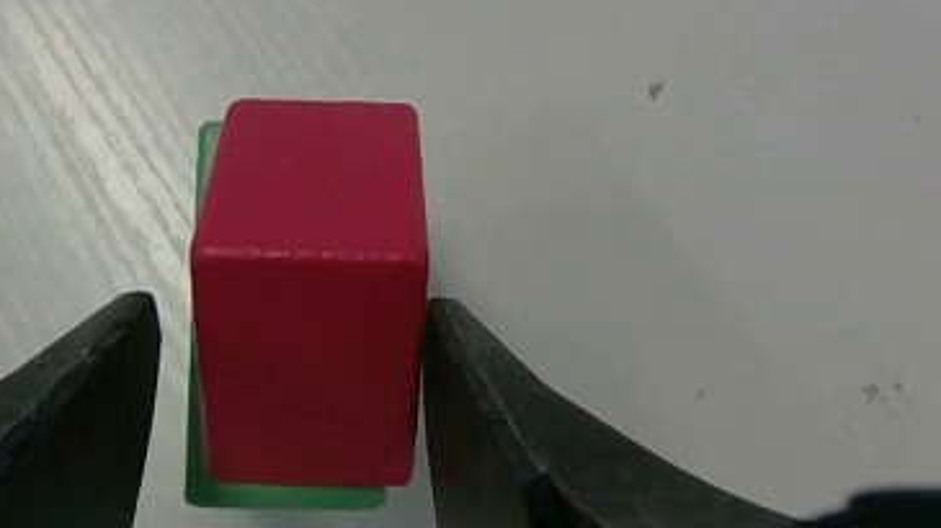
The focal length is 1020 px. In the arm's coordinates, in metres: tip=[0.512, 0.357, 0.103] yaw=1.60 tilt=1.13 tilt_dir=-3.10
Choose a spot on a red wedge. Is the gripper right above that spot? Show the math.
Red wedge: at (308, 261)
Spot straight below the gripper: (284, 320)
Error right in the image ≈ 0.003 m
Error up in the image ≈ 0.005 m
Image right, in the arm's axes = (cos(yaw), sin(yaw)) = (cos(1.60), sin(1.60)) = (-0.029, 1.000)
Image up, in the arm's axes = (-sin(yaw), cos(yaw)) = (-1.000, -0.029)
Move = error right × image right + error up × image up = 0.003 × (-0.029, 1.000) + 0.005 × (-1.000, -0.029) = (-0.005, 0.003) m
New position = tip + move = (0.512, 0.357) + (-0.005, 0.003) = (0.507, 0.360) m
Length of the move = √((-0.005)² + 0.003²) = 0.006 m
Lined up (within 0.02 m)? 0.006 < 0.02, so yes
